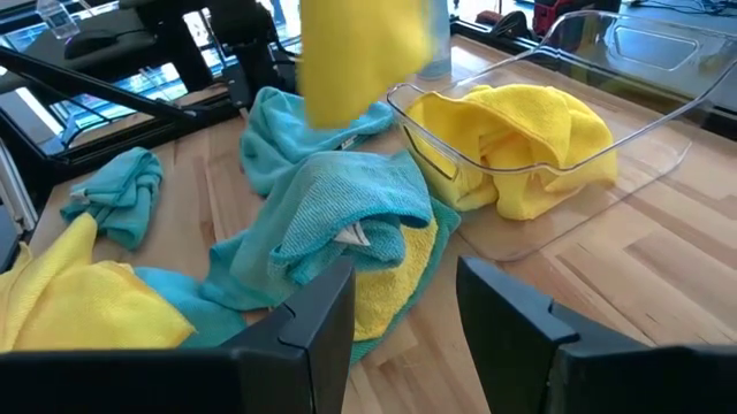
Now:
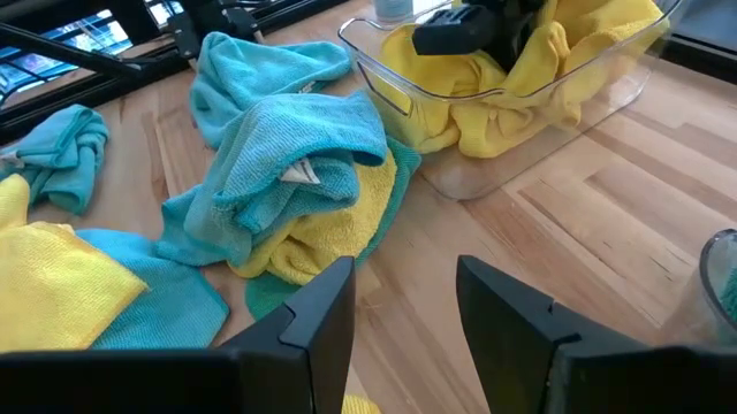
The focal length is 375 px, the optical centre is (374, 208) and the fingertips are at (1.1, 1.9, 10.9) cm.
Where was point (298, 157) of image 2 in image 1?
[352, 221]
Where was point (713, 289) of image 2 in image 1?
out of view
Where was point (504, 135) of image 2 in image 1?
[542, 198]
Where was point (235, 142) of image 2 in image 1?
[286, 195]
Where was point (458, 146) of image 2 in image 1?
[496, 207]
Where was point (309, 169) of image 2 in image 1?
[360, 231]
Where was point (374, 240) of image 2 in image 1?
[413, 298]
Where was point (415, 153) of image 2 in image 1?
[455, 213]
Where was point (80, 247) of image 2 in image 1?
[139, 288]
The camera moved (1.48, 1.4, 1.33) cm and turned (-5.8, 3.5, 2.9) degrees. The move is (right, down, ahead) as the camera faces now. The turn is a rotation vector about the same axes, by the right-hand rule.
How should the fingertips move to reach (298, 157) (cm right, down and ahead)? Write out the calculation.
Same point in image 1: (352, 221)
Lens distortion: small
Corrected for the turn = (352, 221) rotated by (5.8, -3.5, -2.9) degrees = (329, 185)
Disparity in x = 329 - 298 = 31 px
Pixels from centre = 329 - 374 = -45 px
Depth = (focal length * move right - pixels from centre * move ahead) / disparity = (375 * 1.48 - (-45) * 1.33) / 31 = (555 - (-59.85)) / 31 = 614.85 / 31 = 19.8 cm
Right of the camera = (x - centre x) * depth / focal length = (298 - 374) * 19.8 / 375 = -4.0 cm
Down from the camera = (y - centre y) * depth / focal length = (157 - 208) * 19.8 / 375 = -2.7 cm
From the fingertips = (right, down, depth) - fingertips = (-4.0, -2.7, 19.8) - (1.1, 1.9, 10.9) = (-5.1, -4.6, 8.9) cm
Between the fingers? no
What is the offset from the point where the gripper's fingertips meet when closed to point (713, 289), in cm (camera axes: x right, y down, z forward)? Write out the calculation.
Same point in image 1: out of view, so can't triangulate
Depth by eye ~ 18.0 cm
Right of the camera ~ 16.5 cm
Down from the camera ~ 3.9 cm
From the fingertips = (right, down, depth) - fingertips = (16.5, 3.9, 18.0) - (1.1, 1.9, 10.9) = (15.4, 2.0, 7.1) cm
Between the fingers? no
